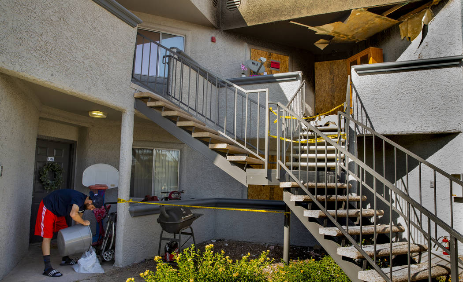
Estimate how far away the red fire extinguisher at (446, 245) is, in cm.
496.5
